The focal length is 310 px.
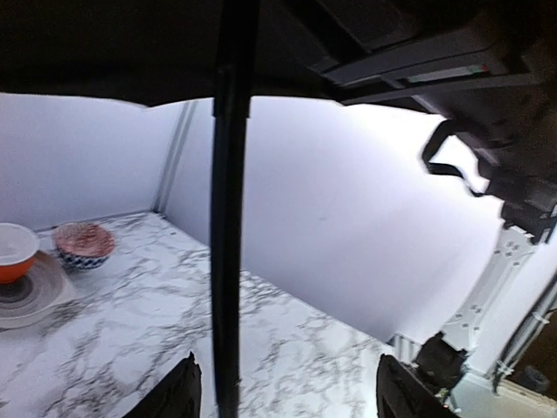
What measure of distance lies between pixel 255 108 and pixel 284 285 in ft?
1.441

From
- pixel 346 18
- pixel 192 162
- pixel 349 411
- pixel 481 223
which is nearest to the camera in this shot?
pixel 346 18

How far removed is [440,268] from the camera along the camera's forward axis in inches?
23.65

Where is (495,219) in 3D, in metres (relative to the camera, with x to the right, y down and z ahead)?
(0.465, 0.020, 0.545)

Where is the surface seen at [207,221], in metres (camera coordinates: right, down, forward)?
(-0.192, 0.034, 0.809)

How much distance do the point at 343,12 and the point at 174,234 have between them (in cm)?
72.8

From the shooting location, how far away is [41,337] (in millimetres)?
296

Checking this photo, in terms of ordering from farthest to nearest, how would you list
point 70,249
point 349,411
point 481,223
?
point 481,223 → point 70,249 → point 349,411

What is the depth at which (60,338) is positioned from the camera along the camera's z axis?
312 millimetres

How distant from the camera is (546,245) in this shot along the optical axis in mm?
491

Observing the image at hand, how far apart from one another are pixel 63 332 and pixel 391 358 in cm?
42.3

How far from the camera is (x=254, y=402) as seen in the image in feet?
1.160

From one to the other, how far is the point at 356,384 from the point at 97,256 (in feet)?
1.555

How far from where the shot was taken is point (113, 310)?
41.1cm

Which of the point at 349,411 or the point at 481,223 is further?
the point at 481,223

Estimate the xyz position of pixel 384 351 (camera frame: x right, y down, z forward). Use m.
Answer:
(0.218, 0.294, 0.560)

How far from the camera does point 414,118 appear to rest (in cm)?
58.6

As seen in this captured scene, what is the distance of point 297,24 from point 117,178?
72.5 cm

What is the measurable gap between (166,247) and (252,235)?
21.7 cm

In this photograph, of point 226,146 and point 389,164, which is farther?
point 389,164

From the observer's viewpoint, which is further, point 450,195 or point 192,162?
point 192,162

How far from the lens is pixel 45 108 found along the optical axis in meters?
0.438

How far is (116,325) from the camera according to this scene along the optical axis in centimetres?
38.5
